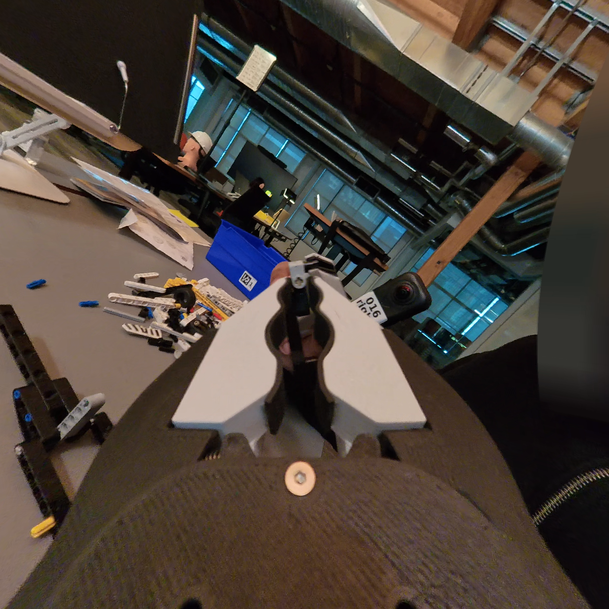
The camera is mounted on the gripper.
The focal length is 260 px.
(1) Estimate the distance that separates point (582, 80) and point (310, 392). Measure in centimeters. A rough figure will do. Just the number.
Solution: 372
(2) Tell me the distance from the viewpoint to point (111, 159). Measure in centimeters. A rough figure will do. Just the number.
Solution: 382
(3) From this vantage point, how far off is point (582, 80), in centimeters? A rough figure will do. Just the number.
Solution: 225
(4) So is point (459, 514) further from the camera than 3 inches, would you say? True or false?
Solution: false
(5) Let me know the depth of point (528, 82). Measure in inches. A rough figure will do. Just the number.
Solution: 96
